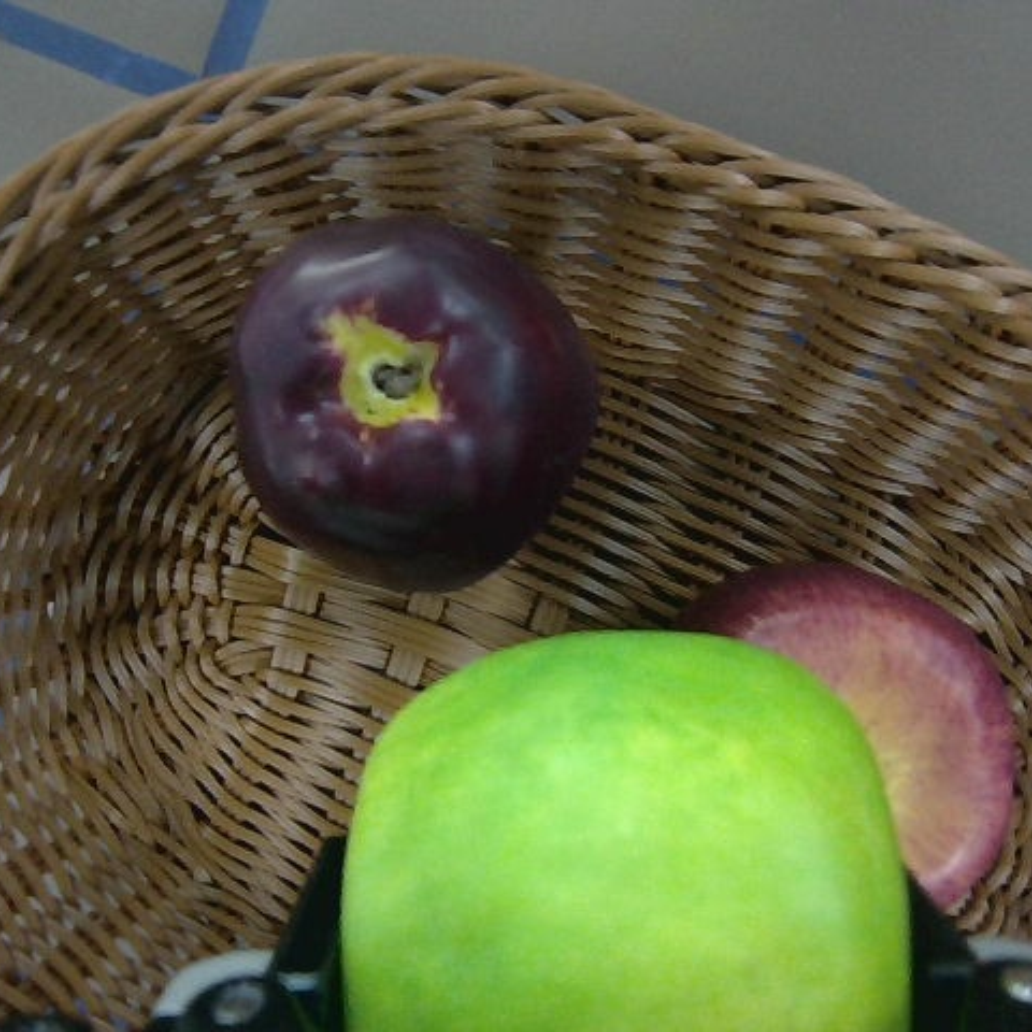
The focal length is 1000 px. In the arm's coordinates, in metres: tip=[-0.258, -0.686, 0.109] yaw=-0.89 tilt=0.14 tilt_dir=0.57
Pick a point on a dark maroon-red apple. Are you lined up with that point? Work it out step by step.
Dark maroon-red apple: pixel (413, 377)
Going straight down, the gripper lands at: (598, 876)
Offset right in the image ≈ -0.029 m
Offset up in the image ≈ 0.084 m
Image right, in the arm's axes = (cos(yaw), sin(yaw)) = (cos(-0.89), sin(-0.89)) = (0.629, -0.777)
Image up, in the arm's axes = (-sin(yaw), cos(yaw)) = (0.777, 0.629)
Move = offset right × image right + offset up × image up = -0.029 × (0.629, -0.777) + 0.084 × (0.777, 0.629) = (0.047, 0.075) m
New position = tip + move = (-0.258, -0.686) + (0.047, 0.075) = (-0.211, -0.611) m
Distance to move = √(0.047² + 0.075²) = 0.089 m
Lined up (within 0.02 m)? 0.089 ≥ 0.02, so no
